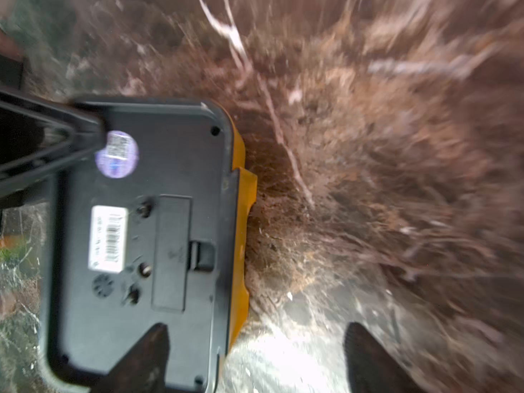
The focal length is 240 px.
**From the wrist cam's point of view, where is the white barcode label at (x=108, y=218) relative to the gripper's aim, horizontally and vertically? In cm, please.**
Left 7.8 cm and up 2.2 cm.

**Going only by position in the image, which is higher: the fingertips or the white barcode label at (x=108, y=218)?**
The white barcode label at (x=108, y=218).

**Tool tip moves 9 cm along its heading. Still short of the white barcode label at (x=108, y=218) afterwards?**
Nope.

